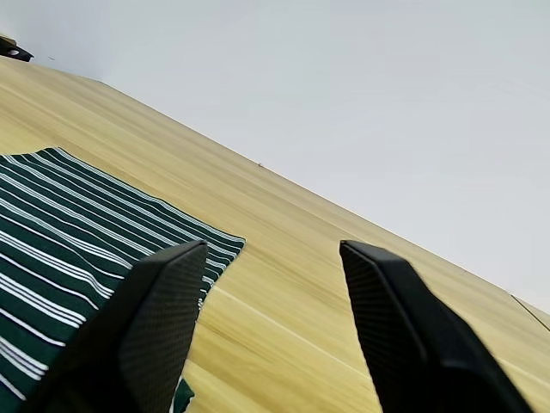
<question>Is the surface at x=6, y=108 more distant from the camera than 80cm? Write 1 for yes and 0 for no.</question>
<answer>0</answer>
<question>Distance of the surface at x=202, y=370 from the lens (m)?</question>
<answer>About 0.186m.</answer>
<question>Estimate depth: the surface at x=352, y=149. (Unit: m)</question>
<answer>About 0.665m.</answer>
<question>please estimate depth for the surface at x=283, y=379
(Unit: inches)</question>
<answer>About 8.1in.</answer>
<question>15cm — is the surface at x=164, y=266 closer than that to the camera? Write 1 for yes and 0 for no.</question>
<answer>1</answer>
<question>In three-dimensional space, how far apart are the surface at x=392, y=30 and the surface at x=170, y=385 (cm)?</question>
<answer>About 72.6cm.</answer>
